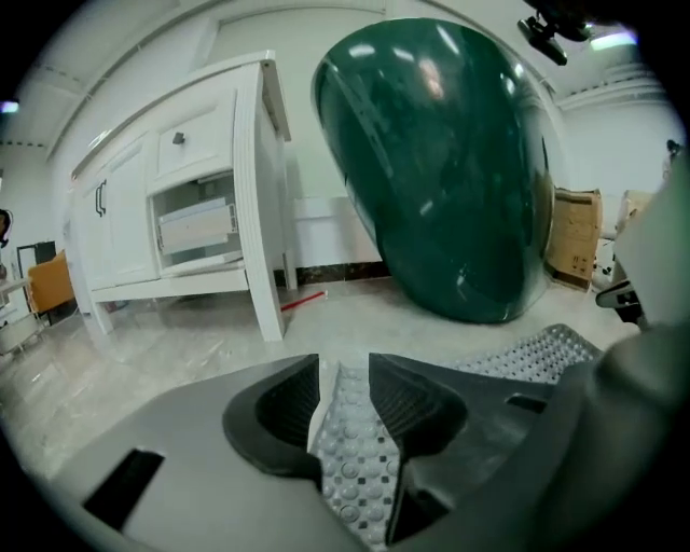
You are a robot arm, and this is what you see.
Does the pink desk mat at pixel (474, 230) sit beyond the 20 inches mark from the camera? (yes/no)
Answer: Not visible
Point to the tub.
Answer: (442, 162)
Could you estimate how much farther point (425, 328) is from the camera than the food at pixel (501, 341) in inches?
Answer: Not in frame
